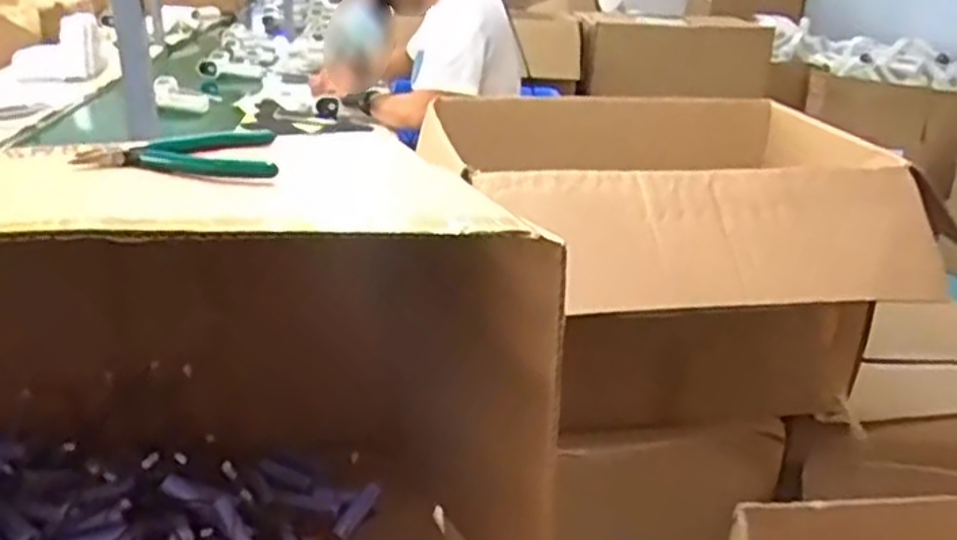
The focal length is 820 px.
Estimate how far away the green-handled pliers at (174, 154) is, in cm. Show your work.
Edges: (69, 161), (272, 162)
Actual size across the line of sight ≈ 11.9 cm
Size in pixels = √((272 - 69)² + (162 - 161)²) = 203 px
Depth = focal length × actual size / size in pixels = 820 × 11.9 / 203 = 48.1 cm
